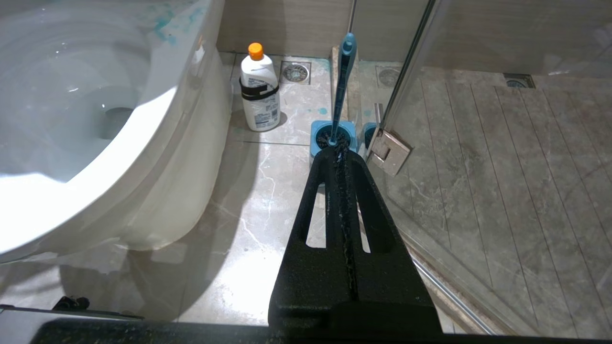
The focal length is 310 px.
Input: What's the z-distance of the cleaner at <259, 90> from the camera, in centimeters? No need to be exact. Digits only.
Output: 71
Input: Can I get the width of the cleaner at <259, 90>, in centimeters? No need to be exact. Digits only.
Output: 9
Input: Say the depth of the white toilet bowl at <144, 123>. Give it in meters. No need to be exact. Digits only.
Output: 0.39
